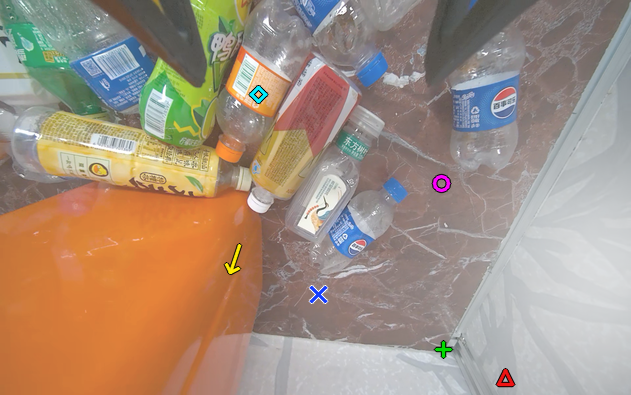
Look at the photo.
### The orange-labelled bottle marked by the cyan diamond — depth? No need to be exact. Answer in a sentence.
In camera coordinates, the orange-labelled bottle marked by the cyan diamond has a depth of 222 mm.

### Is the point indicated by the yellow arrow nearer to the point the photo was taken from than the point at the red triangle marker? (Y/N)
Y

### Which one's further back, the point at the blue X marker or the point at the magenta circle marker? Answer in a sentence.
Between the point at the magenta circle marker and the point at the blue X marker, the one that lies farther from the camera is the point at the blue X marker.

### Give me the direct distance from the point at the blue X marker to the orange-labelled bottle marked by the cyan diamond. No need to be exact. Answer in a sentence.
The actual distance between the point at the blue X marker and the orange-labelled bottle marked by the cyan diamond is close to 336 mm.

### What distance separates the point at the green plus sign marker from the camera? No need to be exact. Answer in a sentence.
Relative to the camera, the point at the green plus sign marker sits at a depth of 468 mm.

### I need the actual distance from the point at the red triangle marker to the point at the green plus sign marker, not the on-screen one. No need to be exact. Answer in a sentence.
The point at the red triangle marker and the point at the green plus sign marker sit about 101 mm from each other.

